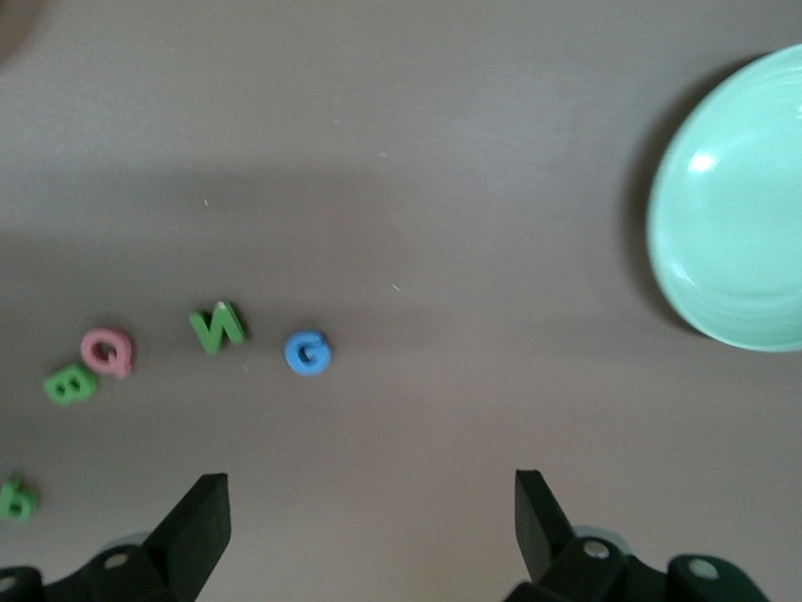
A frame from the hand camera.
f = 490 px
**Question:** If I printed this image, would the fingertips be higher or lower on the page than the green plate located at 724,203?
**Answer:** lower

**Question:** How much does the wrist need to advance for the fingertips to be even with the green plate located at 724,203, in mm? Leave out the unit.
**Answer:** 177

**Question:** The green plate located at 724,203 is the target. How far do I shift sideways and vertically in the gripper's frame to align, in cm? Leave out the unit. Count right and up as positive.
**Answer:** 23.2, 10.8

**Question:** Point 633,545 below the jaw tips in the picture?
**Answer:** yes

